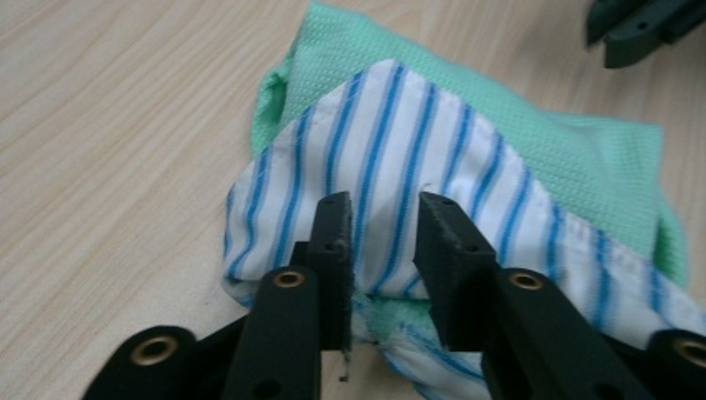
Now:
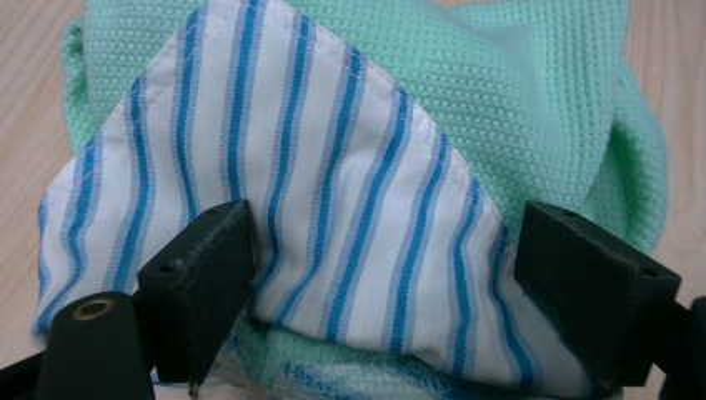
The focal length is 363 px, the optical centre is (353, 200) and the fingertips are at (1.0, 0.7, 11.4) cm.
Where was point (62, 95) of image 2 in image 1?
[251, 115]
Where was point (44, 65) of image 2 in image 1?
[233, 87]
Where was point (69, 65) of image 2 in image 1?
[262, 96]
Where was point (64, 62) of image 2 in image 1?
[259, 94]
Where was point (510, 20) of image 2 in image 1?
[584, 124]
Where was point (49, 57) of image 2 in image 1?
[237, 83]
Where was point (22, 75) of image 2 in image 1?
[217, 92]
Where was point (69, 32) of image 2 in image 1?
[269, 75]
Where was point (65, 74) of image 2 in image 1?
[258, 102]
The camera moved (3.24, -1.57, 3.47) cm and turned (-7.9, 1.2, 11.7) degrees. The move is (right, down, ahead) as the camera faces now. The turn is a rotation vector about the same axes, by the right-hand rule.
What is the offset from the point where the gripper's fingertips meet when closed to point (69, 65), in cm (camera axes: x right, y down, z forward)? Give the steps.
In image 1: (262, 96)
Lens distortion: small
With the camera's turn undone = (262, 96) rotated by (7.9, -1.2, -11.7) degrees = (224, 62)
Disparity in x = 224 − 69 = 155 px
Pixels from centre = 224 − 353 = -129 px
Depth = (focal length × move right − pixels from centre × move ahead) / disparity = (363 × 3.24 − (-129) × 3.47) / 155 = (1176.12 − (-447.63)) / 155 = 1623.75 / 155 = 10.5 cm
Right of the camera = (x − centre x) × depth / focal length = (69 − 353) × 10.5 / 363 = -8.2 cm
Down from the camera = (y − centre y) × depth / focal length = (65 − 200) × 10.5 / 363 = -3.9 cm
From the fingertips = (right, down, depth) − fingertips = (-8.2, -3.9, 10.5) − (1.0, 0.7, 11.4) = (-9.2, -4.6, -0.9) cm
Between the fingers? no
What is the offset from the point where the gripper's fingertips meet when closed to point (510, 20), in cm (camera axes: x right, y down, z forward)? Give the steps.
In image 1: (584, 124)
Lens distortion: small
With the camera's turn undone = (584, 124) rotated by (7.9, -1.2, -11.7) degrees = (558, 24)
Disparity in x = 558 − 510 = 48 px
Pixels from centre = 558 − 353 = 205 px
Depth = (focal length × move right − pixels from centre × move ahead) / disparity = (363 × 3.24 − 205 × 3.47) / 48 = (1176.12 − 711.35) / 48 = 464.77 / 48 = 9.7 cm
Right of the camera = (x − centre x) × depth / focal length = (510 − 353) × 9.7 / 363 = 4.2 cm
Down from the camera = (y − centre y) × depth / focal length = (20 − 200) × 9.7 / 363 = -4.8 cm
From the fingertips = (right, down, depth) − fingertips = (4.2, -4.8, 9.7) − (1.0, 0.7, 11.4) = (3.2, -5.5, -1.7) cm
Between the fingers? no
